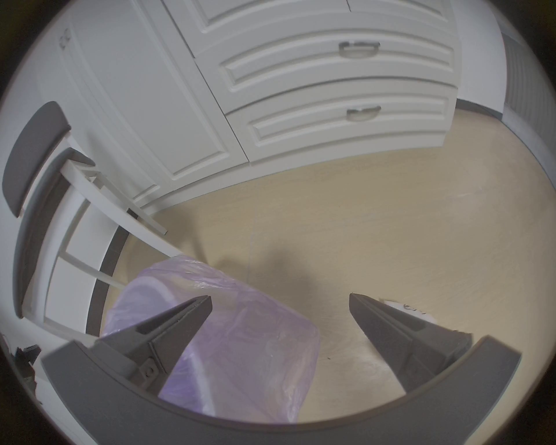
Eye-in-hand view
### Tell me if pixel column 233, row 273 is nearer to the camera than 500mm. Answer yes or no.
Yes.

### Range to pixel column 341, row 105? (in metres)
Approx. 0.34m.

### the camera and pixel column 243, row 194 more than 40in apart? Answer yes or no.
No.

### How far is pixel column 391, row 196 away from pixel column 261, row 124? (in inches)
Approx. 17in.

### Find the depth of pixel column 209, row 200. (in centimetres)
Approx. 61cm.

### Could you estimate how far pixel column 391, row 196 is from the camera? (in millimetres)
Approx. 351mm.

